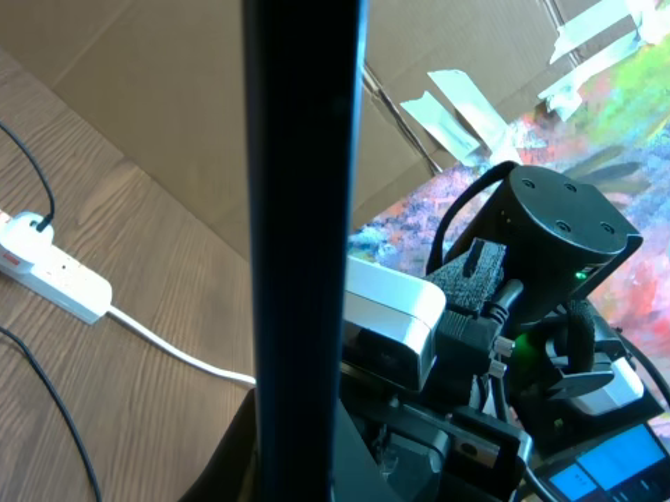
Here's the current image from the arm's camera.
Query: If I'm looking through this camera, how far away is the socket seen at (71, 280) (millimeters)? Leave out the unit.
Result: 525
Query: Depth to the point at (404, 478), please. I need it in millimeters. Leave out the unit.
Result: 159
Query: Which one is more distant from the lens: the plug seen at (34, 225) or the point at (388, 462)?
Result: plug seen at (34, 225)
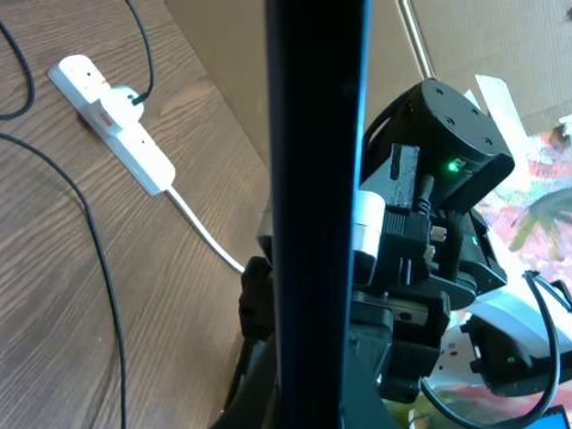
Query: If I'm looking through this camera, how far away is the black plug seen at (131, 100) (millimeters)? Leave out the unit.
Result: 527
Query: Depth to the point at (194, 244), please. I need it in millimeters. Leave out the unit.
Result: 637
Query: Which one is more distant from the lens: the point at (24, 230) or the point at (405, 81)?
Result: point at (405, 81)
